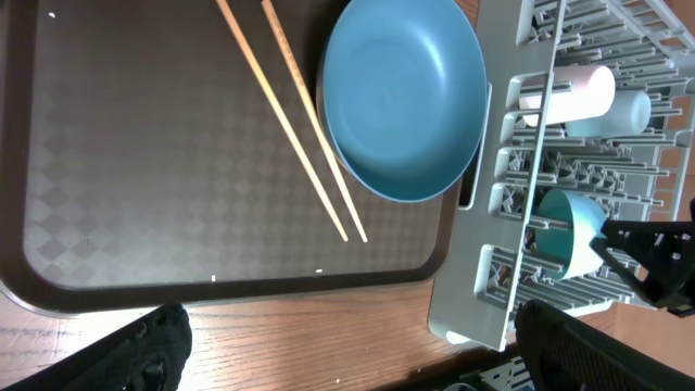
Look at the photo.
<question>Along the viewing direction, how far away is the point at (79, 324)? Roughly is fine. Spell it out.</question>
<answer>Twenty-five centimetres.</answer>
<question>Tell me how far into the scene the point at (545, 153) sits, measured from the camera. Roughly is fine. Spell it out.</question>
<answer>Fifty-three centimetres.</answer>
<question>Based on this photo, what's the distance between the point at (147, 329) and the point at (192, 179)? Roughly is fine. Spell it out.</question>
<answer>Twenty-two centimetres.</answer>
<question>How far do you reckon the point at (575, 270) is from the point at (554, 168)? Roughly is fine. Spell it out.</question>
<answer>Sixteen centimetres.</answer>
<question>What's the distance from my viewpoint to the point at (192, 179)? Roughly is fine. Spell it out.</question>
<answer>Twenty-eight centimetres.</answer>
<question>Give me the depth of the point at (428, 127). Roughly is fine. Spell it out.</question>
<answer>Forty centimetres.</answer>
